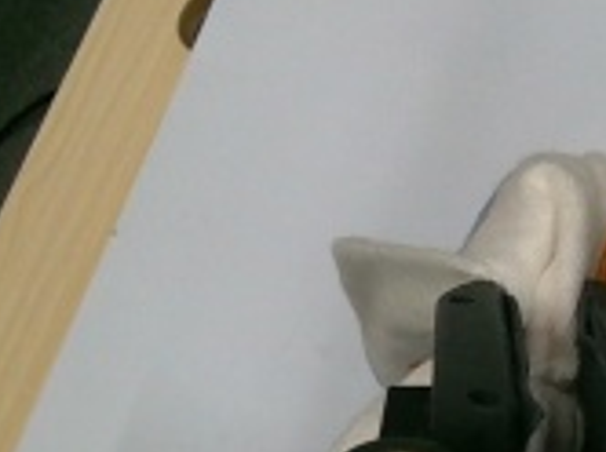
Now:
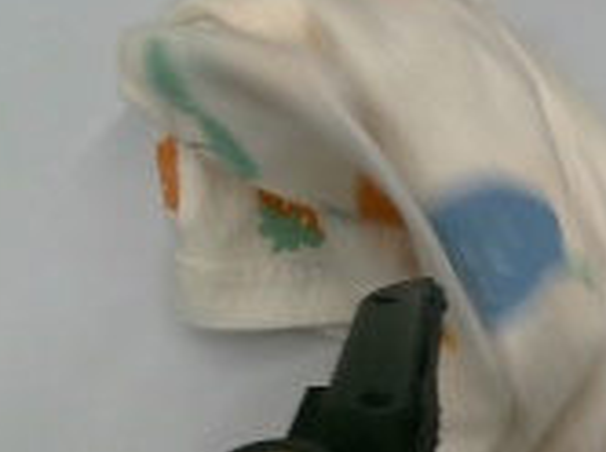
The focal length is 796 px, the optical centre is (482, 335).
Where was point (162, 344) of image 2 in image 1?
hidden
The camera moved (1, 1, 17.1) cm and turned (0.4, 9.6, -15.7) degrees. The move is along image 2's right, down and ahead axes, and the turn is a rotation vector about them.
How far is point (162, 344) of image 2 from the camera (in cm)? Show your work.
Same point in image 1: hidden, so can't triangulate
Estimated depth ≈ 18.8 cm
